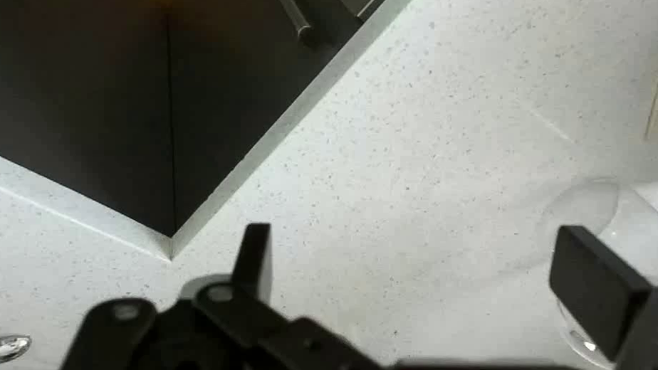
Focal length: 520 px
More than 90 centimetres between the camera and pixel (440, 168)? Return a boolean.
False
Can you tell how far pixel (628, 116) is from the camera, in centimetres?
51.0 centimetres.
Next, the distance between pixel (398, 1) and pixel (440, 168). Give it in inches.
6.2 inches.
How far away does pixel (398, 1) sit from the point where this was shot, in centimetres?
40.7 centimetres.
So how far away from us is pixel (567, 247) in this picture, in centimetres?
15.3 centimetres.
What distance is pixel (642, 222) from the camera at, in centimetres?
57.9 centimetres.
